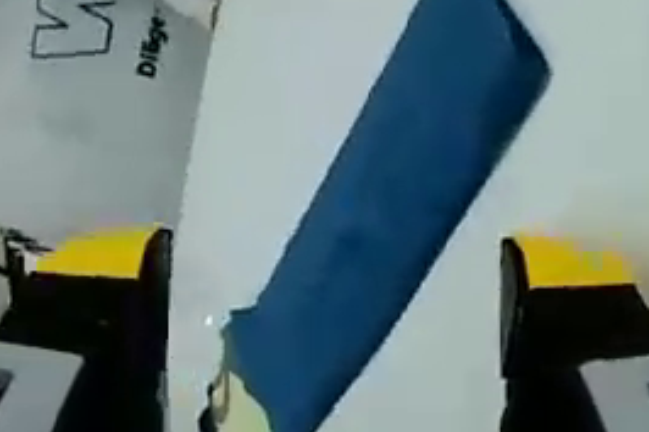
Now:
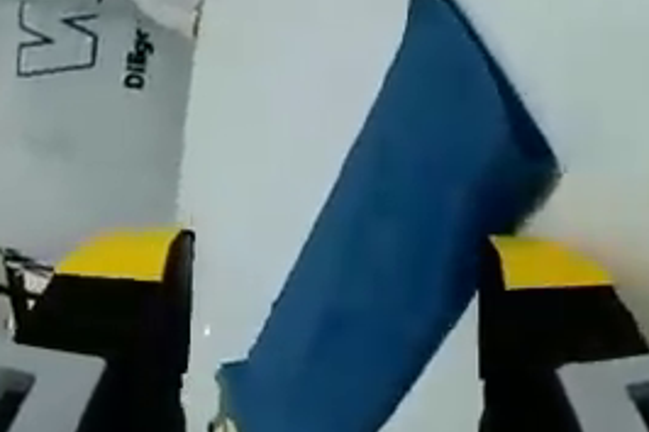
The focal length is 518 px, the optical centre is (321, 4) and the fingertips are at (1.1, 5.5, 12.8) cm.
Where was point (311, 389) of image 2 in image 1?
[319, 318]
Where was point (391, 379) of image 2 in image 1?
[390, 300]
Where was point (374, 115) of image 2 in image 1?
[394, 59]
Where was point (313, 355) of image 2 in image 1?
[322, 280]
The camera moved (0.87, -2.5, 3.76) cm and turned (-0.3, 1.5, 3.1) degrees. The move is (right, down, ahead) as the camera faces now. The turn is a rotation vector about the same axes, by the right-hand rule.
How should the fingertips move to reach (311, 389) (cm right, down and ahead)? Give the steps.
Same point in image 1: (319, 318)
Lens distortion: too large to triangulate
Depth by eye: about 20.9 cm
Right of the camera: about -0.5 cm
Down from the camera: about 19.5 cm
From the fingertips = (right, down, depth) - fingertips = (-0.5, 19.5, 20.9) - (1.1, 5.5, 12.8) = (-1.6, 14.0, 8.1) cm
Is that point where the fingertips would close? no
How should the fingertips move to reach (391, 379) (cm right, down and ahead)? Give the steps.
Same point in image 1: (390, 300)
Lens distortion: too large to triangulate
Depth by eye: about 14.7 cm
Right of the camera: about 2.5 cm
Down from the camera: about 13.3 cm
From the fingertips = (right, down, depth) - fingertips = (2.5, 13.3, 14.7) - (1.1, 5.5, 12.8) = (1.4, 7.8, 1.9) cm
Is that point where the fingertips would close? no
